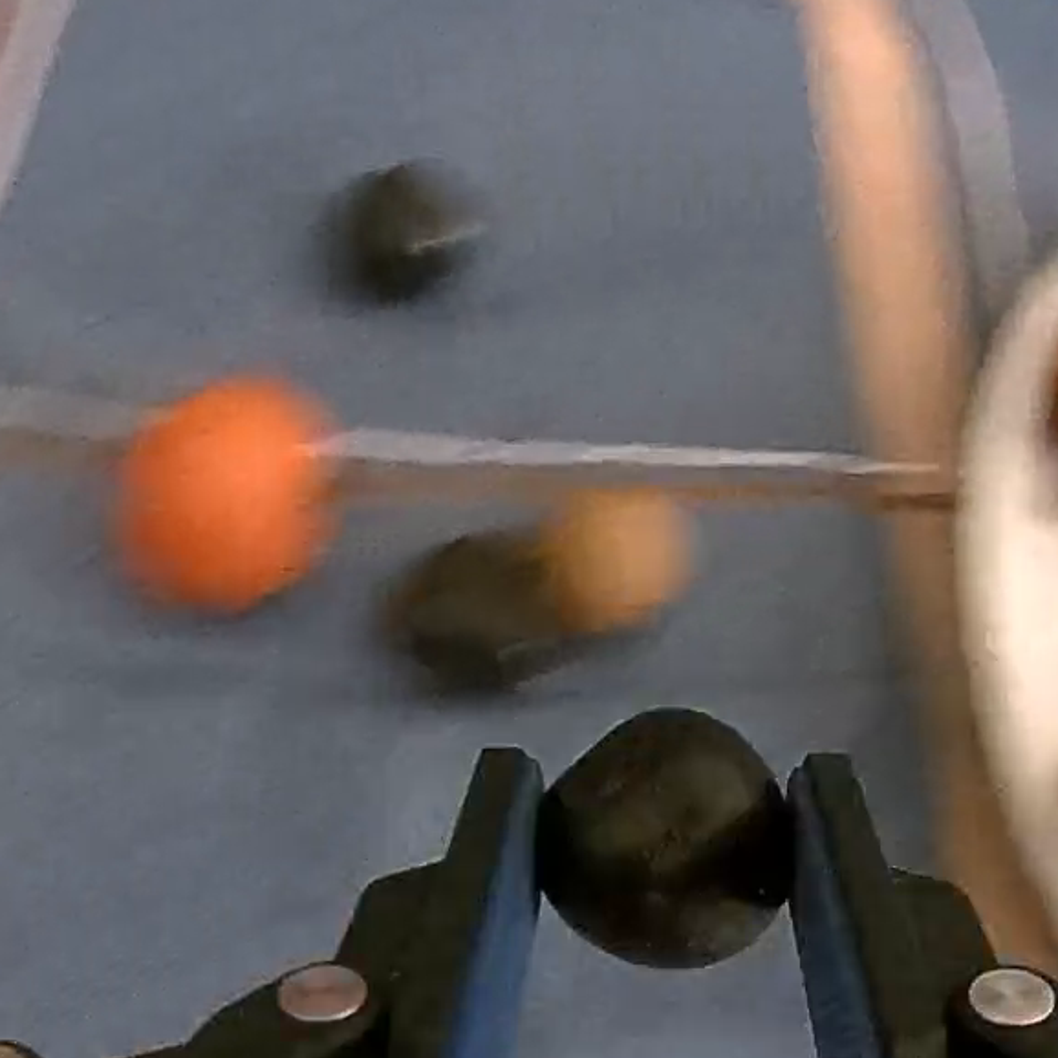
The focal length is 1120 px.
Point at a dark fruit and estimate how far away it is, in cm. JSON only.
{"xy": [665, 859], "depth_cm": 11.0}
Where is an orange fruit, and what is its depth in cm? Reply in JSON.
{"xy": [226, 493], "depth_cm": 16.1}
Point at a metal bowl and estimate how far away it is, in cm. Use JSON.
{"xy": [1018, 368], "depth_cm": 21.4}
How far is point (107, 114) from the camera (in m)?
0.21
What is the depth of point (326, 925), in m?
0.17
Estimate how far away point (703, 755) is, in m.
0.12
